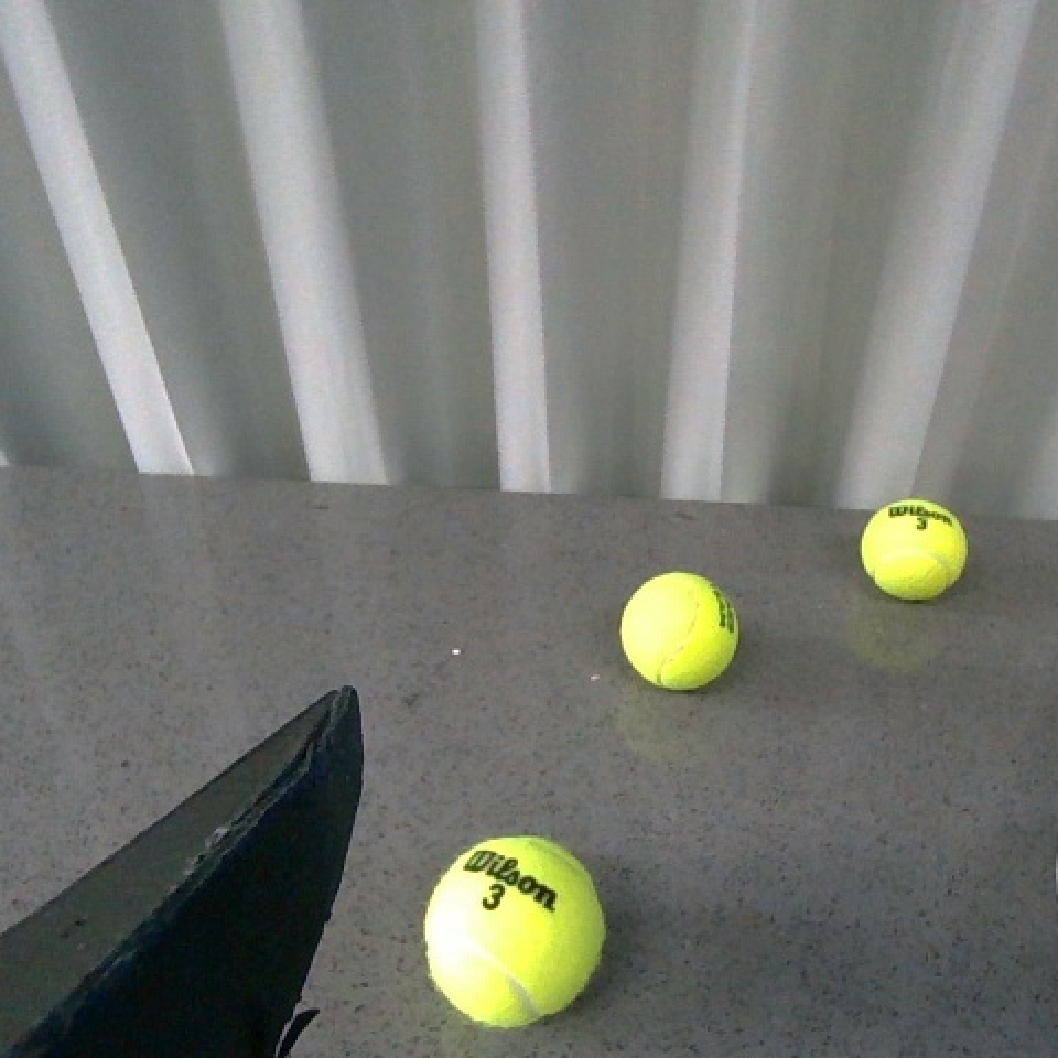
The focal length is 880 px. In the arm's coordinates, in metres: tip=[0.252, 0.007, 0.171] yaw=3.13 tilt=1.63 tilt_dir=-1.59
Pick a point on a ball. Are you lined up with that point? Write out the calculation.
Ball: at (514, 920)
Where the gripper would land if lowered vertically: below the picture
Offset right in the picture ≈ -0.047 m
Offset up in the picture ≈ 0.140 m
Picture right, in the arm's axes = (cos(yaw), sin(yaw)) = (cos(3.13), sin(3.13)) = (-1.000, 0.012)
Picture up, in the arm's axes = (-sin(yaw), cos(yaw)) = (-0.012, -1.000)
Move = offset right * picture right + offset up * picture up = -0.047 * (-1.000, 0.012) + 0.140 * (-0.012, -1.000) = (0.045, -0.141) m
New position = tip + move = (0.252, 0.007) + (0.045, -0.141) = (0.297, -0.134) m
Length of the move = sqrt(0.045^2 + (-0.141)^2) = 0.148 m
Lined up (within 0.02 m)? 0.148 >= 0.02, so no
